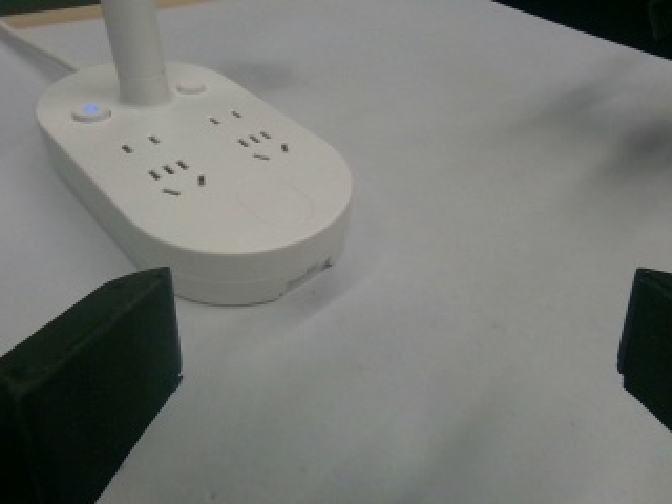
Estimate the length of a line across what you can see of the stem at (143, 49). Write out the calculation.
True size: about 2.1 cm
Endpoints: (114, 55), (159, 47)
Size in the image = sqrt((159 - 114)^2 + (55 - 47)^2) = 46 px
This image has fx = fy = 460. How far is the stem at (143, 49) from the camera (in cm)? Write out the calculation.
Distance from the camera = focal length * true size / size in the image = 460 * 2.1 / 46 = 21.0 cm
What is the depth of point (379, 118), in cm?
30.9
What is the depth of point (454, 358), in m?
0.178
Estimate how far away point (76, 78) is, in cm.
24.0
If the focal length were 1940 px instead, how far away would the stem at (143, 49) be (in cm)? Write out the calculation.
Distance from the camera = focal length * true size / size in the image = 1940 * 2.1 / 46 = 88.6 cm
